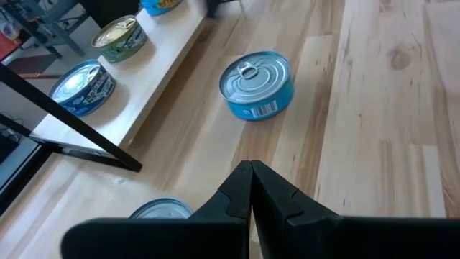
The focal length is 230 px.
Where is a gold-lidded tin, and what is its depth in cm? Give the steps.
Pixel: (120, 39)
Opposite edges: (101, 53), (139, 26)
Apparent size = sqrt((139 - 101)^2 + (53 - 26)^2) = 47 px
Real size ≈ 7.7 cm
Distance from the camera = focal length * real size / apparent size = 230 * 7.7 / 47 = 37.7 cm
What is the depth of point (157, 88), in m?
0.30
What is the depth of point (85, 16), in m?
3.48
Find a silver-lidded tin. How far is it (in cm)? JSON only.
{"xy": [165, 208], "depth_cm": 20.7}
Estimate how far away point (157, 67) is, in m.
0.33
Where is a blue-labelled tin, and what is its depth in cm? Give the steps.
Pixel: (256, 86)
Opposite edges: (222, 95), (290, 78)
Apparent size = sqrt((290 - 222)^2 + (95 - 78)^2) = 70 px
Real size ≈ 7.8 cm
Distance from the camera = focal length * real size / apparent size = 230 * 7.8 / 70 = 25.6 cm
